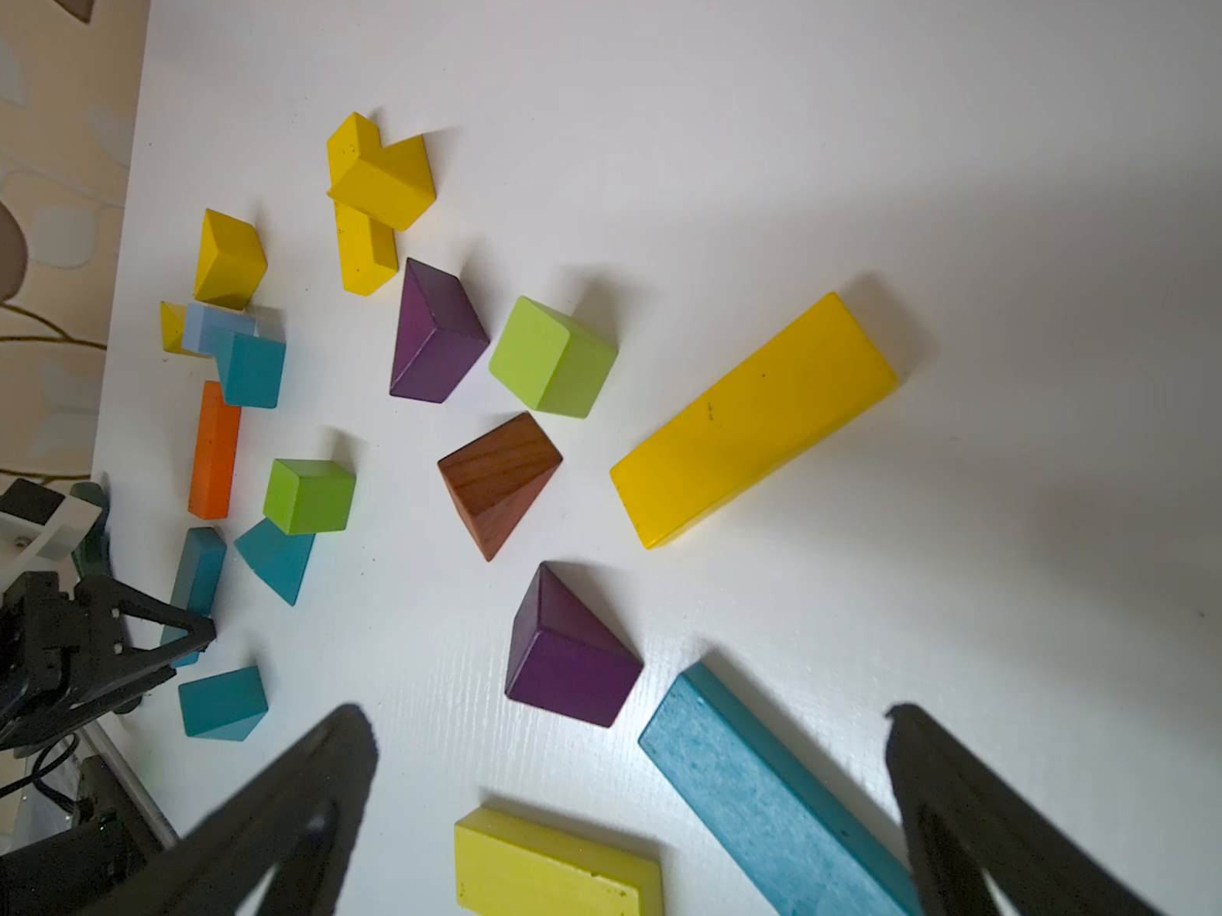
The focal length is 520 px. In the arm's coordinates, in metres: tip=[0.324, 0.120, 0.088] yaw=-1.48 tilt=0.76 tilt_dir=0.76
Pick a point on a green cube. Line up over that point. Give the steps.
Green cube: pixel (549, 362)
Spot straight below the gripper: (756, 638)
Offset right in the image ≈ -0.061 m
Offset up in the image ≈ 0.084 m
Image right, in the arm's axes = (cos(yaw), sin(yaw)) = (cos(-1.48), sin(-1.48)) = (0.091, -0.996)
Image up, in the arm's axes = (-sin(yaw), cos(yaw)) = (0.996, 0.091)
Move = offset right * image right + offset up * image up = -0.061 * (0.091, -0.996) + 0.084 * (0.996, 0.091) = (0.078, 0.068) m
Goal = tip + move = (0.324, 0.120) + (0.078, 0.068) = (0.402, 0.188) m
Length of the move = sqrt(0.078^2 + 0.068^2) = 0.103 m
Already lined up (within 0.02 m)? 0.103 >= 0.02, so no
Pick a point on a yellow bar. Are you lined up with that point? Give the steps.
Yellow bar: pixel (818, 375)
Spot straight below the gripper: (756, 638)
Offset right in the image ≈ 0.024 m
Offset up in the image ≈ 0.074 m
Image right, in the arm's axes = (cos(yaw), sin(yaw)) = (cos(-1.48), sin(-1.48)) = (0.091, -0.996)
Image up, in the arm's axes = (-sin(yaw), cos(yaw)) = (0.996, 0.091)
Move = offset right * image right + offset up * image up = 0.024 * (0.091, -0.996) + 0.074 * (0.996, 0.091) = (0.076, -0.017) m
Goal = tip + move = (0.324, 0.120) + (0.076, -0.017) = (0.400, 0.103) m
Length of the move = sqrt(0.076^2 + (-0.017)^2) = 0.078 m
Lined up (within 0.02 m)? 0.078 >= 0.02, so no
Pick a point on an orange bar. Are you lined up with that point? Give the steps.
Orange bar: pixel (218, 440)
Spot straight below the gripper: (756, 638)
Offset right in the image ≈ -0.365 m
Offset up in the image ≈ 0.076 m
Image right, in the arm's axes = (cos(yaw), sin(yaw)) = (cos(-1.48), sin(-1.48)) = (0.091, -0.996)
Image up, in the arm's axes = (-sin(yaw), cos(yaw)) = (0.996, 0.091)
Move = offset right * image right + offset up * image up = -0.365 * (0.091, -0.996) + 0.076 * (0.996, 0.091) = (0.042, 0.370) m
Goal = tip + move = (0.324, 0.120) + (0.042, 0.370) = (0.366, 0.490) m
Length of the move = sqrt(0.042^2 + 0.370^2) = 0.372 m
Lined up (within 0.02 m)? 0.372 >= 0.02, so no
